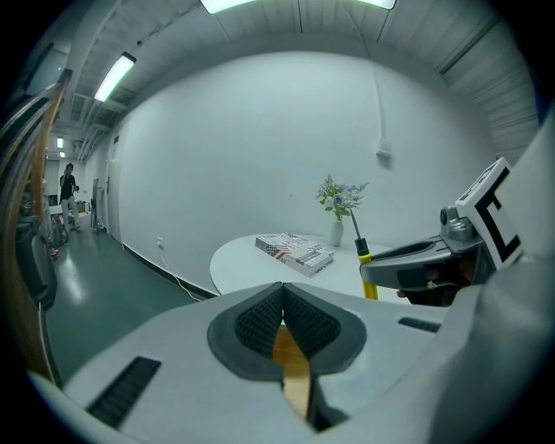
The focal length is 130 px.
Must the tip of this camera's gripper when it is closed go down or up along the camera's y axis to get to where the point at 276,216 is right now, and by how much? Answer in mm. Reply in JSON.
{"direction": "up", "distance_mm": 79}

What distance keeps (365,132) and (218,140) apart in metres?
0.955

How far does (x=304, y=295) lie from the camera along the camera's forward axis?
0.258 ft

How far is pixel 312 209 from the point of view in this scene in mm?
739

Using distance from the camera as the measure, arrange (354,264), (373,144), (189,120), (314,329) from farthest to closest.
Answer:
(189,120)
(373,144)
(354,264)
(314,329)

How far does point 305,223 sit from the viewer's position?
75.5cm

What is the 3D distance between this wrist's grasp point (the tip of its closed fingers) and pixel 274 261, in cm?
29.8

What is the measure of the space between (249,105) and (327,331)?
1096 millimetres

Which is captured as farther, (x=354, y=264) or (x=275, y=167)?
(x=275, y=167)

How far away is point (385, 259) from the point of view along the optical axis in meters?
0.128

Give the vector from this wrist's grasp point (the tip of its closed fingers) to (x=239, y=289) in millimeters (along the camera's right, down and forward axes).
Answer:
(-93, 92, 142)

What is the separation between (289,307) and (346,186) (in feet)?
1.783

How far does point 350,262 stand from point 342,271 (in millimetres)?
101

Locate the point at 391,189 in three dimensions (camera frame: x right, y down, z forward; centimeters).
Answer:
(67.1, -18.8, 64.0)

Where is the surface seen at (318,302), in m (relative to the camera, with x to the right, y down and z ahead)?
(0.023, 0.048, 0.068)

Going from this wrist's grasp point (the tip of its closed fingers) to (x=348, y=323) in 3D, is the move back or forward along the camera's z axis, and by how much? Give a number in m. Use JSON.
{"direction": "back", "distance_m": 0.062}

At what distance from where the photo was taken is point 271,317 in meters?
0.082

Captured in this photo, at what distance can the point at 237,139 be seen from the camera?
2.484 feet

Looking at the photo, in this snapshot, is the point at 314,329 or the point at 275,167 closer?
the point at 314,329

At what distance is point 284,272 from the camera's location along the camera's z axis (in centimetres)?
34.1

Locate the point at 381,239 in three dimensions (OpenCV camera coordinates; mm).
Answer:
(622, 118, 680)

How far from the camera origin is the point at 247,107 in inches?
28.12

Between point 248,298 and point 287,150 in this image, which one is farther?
point 287,150

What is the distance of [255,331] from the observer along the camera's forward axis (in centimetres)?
6.4

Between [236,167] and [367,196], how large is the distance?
0.818 m

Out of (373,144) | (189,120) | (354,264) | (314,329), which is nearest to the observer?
(314,329)

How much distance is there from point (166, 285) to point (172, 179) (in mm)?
1037
